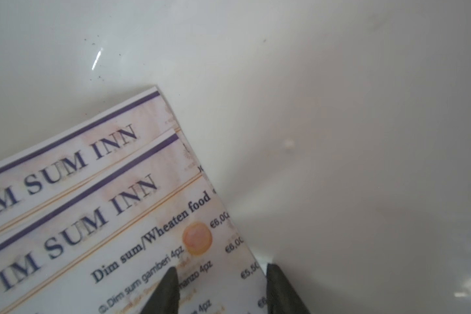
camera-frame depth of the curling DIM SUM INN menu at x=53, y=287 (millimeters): 91
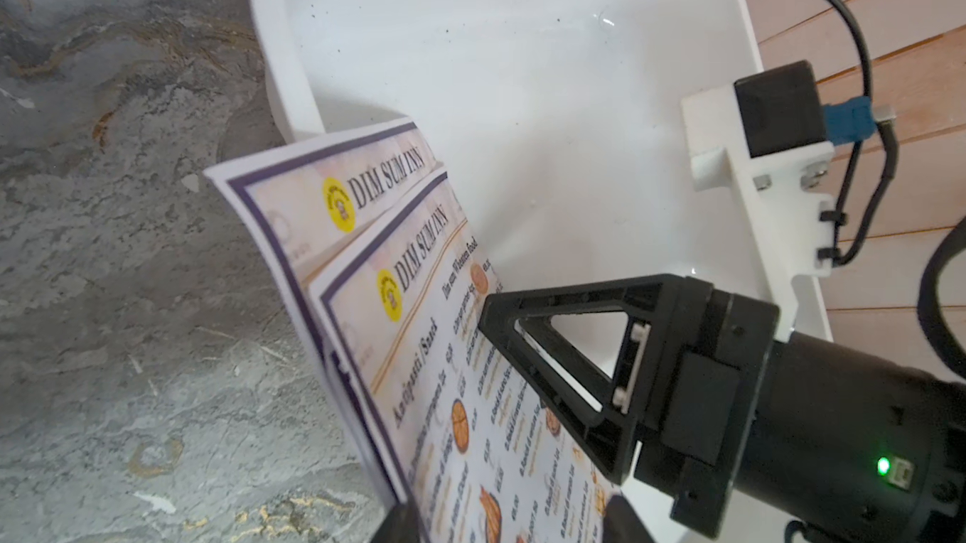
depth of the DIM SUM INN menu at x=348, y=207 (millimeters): 117
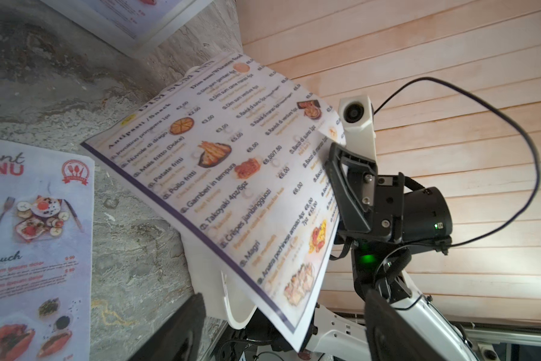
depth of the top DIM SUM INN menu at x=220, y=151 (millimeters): 122
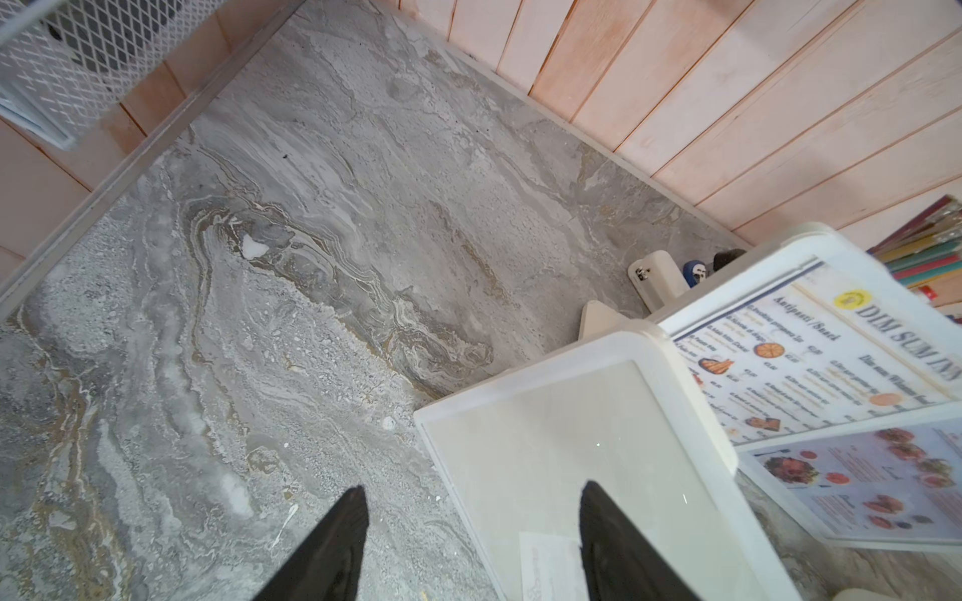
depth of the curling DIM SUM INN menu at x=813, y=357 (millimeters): 203
